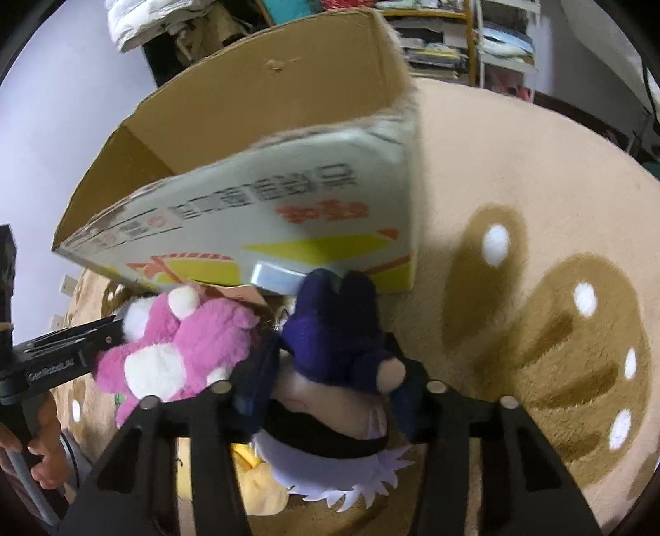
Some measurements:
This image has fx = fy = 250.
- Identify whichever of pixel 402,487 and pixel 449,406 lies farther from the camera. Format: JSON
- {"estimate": "pixel 402,487"}
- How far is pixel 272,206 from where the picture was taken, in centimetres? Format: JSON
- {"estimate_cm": 6.9}
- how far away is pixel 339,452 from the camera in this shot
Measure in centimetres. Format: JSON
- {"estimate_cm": 7.9}
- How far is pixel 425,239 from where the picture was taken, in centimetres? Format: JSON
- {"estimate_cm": 14.7}
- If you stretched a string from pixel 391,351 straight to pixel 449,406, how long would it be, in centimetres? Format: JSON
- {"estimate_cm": 3.3}
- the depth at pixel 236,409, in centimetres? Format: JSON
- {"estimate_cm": 7.1}
